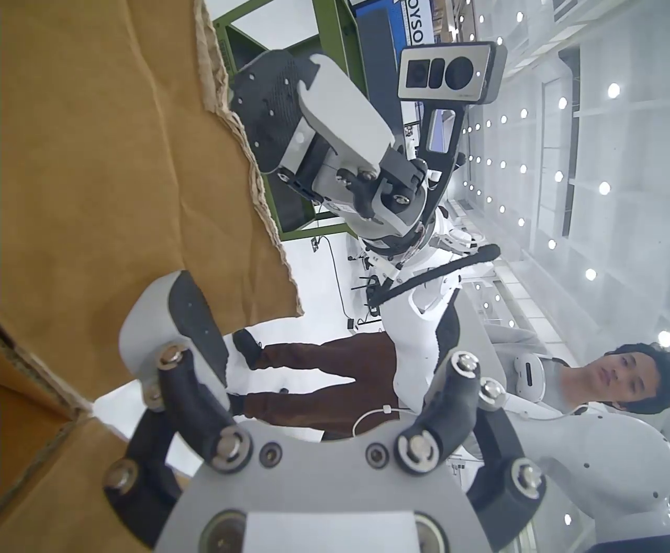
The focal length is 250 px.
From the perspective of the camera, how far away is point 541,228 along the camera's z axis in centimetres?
477.8

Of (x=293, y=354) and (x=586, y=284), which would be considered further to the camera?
(x=586, y=284)

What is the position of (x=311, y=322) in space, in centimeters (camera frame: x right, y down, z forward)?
(-12.7, 36.6, 211.5)

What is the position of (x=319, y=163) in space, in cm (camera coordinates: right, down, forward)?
(-0.4, -7.7, 16.4)

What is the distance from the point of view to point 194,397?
7.1 cm

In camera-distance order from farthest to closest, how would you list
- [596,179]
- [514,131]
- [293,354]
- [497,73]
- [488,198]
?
[488,198] → [514,131] → [596,179] → [293,354] → [497,73]

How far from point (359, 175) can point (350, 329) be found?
3.027 meters

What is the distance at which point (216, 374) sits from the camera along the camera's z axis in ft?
0.297

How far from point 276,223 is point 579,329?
545.1cm

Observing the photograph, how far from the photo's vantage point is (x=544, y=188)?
4568mm

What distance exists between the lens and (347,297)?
10.060 feet

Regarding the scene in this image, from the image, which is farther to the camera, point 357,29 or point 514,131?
point 514,131

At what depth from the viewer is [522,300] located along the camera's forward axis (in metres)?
4.882

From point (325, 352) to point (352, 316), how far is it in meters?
2.078

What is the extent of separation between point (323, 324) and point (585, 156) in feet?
16.370

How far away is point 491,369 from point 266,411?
1180 millimetres

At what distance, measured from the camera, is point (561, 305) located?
4.286m

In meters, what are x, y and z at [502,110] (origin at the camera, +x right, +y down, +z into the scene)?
(3.868, -3.698, 5.187)

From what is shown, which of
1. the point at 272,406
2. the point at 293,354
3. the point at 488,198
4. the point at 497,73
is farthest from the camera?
the point at 488,198

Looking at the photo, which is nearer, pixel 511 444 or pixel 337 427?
pixel 511 444

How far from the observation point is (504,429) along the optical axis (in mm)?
73

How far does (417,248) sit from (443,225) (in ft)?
0.137

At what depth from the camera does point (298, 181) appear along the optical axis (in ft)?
0.553
